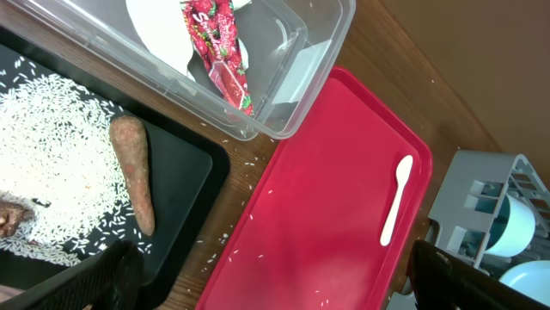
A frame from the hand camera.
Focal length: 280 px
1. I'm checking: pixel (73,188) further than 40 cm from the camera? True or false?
false
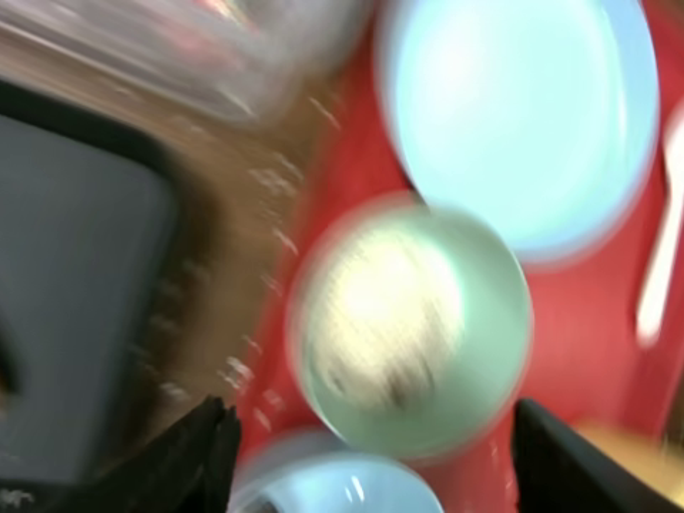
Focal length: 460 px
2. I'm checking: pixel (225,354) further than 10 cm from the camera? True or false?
true
